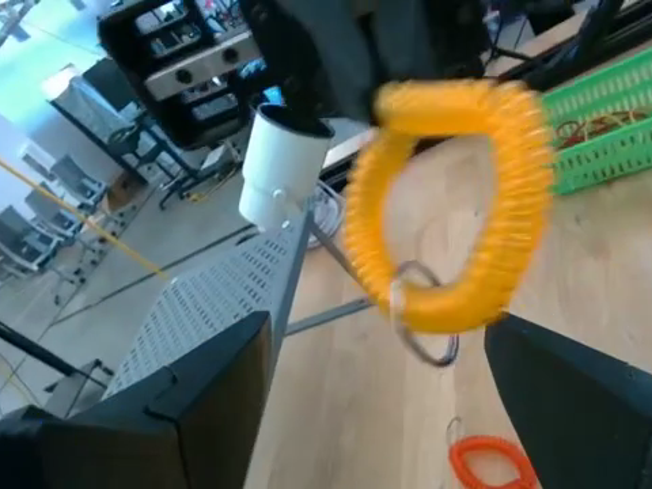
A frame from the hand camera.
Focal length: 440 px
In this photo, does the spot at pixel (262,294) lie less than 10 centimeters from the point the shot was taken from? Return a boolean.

false

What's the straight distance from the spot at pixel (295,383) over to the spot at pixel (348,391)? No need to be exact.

roughly 8 centimeters

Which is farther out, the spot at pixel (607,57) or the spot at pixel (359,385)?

the spot at pixel (607,57)

